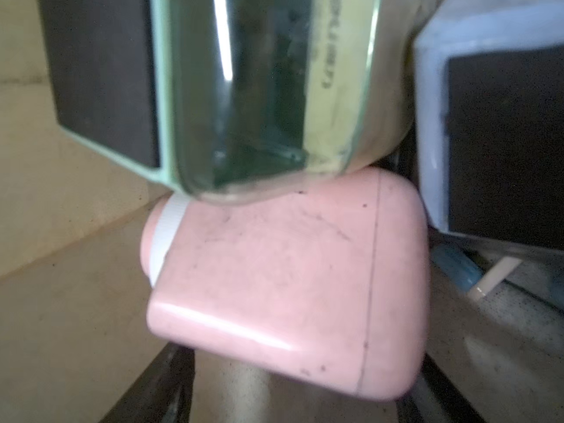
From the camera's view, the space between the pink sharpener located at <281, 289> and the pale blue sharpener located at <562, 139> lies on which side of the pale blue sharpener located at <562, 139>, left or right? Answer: left
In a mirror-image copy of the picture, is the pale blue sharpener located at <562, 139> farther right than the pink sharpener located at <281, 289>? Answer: no
